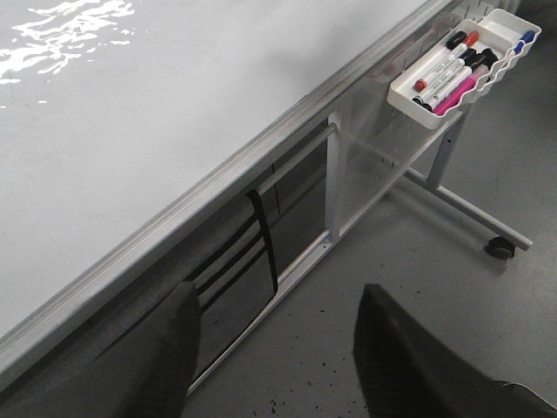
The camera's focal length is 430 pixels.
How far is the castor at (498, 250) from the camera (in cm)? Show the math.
Actual size ≈ 6.1 cm
Edges: (495, 258), (505, 238)
Apparent size = √((505 - 495)² + (258 - 238)²) = 22 px
Distance = focal length × actual size / apparent size = 430 × 6.1 / 22 = 119.2 cm
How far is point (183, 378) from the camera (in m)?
0.10
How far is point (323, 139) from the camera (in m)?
0.53
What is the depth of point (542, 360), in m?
1.05
